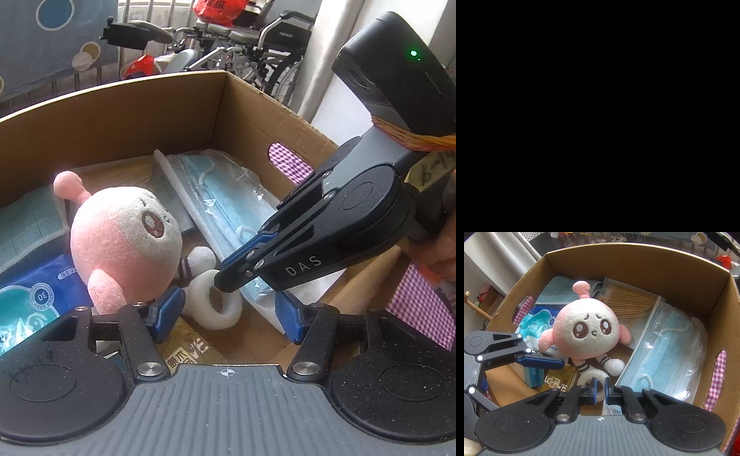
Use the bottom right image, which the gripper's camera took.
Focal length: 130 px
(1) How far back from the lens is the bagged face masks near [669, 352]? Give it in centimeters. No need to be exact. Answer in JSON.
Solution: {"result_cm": 17}
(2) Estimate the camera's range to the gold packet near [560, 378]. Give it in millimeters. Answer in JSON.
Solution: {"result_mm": 188}
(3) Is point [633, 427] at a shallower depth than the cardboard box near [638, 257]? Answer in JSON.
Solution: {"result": true}
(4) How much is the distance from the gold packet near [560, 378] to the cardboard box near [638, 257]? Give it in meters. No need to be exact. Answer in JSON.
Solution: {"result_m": 0.22}
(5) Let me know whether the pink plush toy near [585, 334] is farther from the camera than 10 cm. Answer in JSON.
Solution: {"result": true}
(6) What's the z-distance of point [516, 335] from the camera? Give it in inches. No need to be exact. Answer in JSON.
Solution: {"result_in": 6}
